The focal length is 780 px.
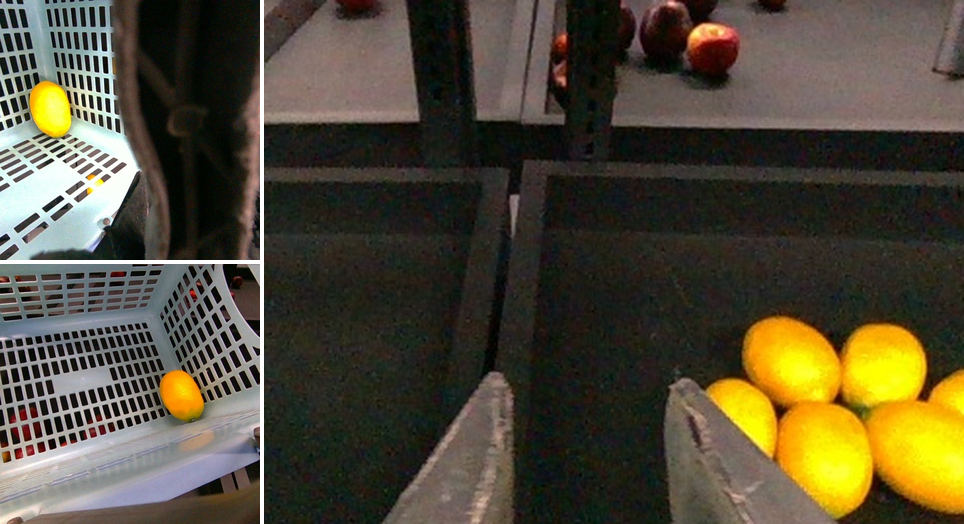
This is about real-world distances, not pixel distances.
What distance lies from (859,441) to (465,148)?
1.578 feet

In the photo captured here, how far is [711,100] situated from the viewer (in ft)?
3.533

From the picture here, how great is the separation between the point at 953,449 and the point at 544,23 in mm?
905

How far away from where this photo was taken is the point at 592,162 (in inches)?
32.16

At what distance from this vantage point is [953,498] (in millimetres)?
559

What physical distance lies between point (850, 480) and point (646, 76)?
717 millimetres

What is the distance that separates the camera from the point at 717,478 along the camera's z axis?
81 mm

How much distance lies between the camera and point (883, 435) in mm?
588

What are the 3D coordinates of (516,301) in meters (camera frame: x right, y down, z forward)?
(-0.083, 0.033, 0.659)

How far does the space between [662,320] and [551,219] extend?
172mm

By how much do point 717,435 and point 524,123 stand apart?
795mm

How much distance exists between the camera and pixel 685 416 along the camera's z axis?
0.093m

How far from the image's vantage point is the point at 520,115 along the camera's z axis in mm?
960

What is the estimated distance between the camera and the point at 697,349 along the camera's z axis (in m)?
0.704

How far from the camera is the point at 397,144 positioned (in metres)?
0.848

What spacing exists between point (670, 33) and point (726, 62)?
0.094 m

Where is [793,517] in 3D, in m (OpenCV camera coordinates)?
(0.017, 0.024, 0.076)

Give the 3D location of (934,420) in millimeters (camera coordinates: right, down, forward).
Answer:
(225, 112, 584)
